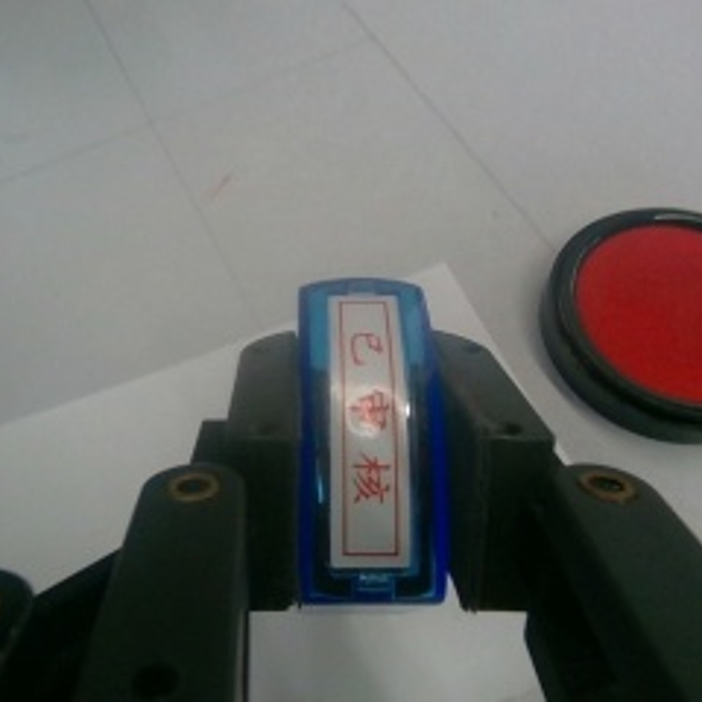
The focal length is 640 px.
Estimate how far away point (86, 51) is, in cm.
25.2
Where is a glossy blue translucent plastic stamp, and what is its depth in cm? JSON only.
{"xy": [370, 396], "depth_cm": 8.6}
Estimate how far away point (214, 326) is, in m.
0.192
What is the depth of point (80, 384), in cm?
18.6
